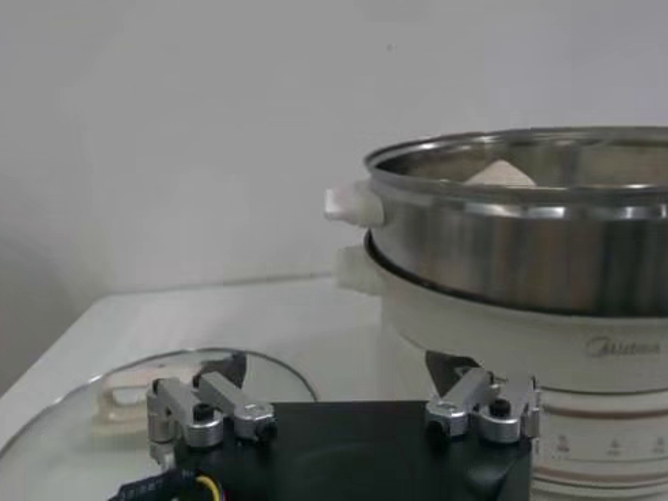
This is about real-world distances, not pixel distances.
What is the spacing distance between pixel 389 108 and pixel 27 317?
0.66 meters

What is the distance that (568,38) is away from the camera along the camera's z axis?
60.6cm

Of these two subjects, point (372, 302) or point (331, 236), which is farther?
point (331, 236)

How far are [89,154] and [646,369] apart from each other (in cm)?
67.0

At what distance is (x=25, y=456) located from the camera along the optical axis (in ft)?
1.22

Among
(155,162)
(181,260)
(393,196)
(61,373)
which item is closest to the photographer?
(393,196)

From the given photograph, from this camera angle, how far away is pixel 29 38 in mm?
562

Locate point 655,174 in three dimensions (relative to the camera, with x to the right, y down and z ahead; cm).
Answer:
(28.9, -6.8, 41.3)

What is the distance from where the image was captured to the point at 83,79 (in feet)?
1.91

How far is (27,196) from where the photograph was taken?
0.63 meters

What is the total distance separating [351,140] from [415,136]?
0.09 m

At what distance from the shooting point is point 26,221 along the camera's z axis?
2.115ft

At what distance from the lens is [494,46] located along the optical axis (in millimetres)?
601

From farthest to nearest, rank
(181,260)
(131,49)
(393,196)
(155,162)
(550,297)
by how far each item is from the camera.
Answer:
(181,260), (155,162), (131,49), (393,196), (550,297)

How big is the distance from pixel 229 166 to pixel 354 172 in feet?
0.59

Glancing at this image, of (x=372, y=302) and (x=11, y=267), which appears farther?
(x=11, y=267)

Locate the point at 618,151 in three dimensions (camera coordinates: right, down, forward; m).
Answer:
(0.269, -0.094, 0.434)

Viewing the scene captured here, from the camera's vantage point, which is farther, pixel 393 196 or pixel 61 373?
pixel 61 373

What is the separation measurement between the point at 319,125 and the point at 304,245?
179 mm

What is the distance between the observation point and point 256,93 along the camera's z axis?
605 mm

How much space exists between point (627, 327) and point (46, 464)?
0.44 m

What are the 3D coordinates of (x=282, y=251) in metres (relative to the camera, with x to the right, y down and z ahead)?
(-0.081, 0.001, 0.689)

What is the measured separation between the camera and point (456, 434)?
16.2cm
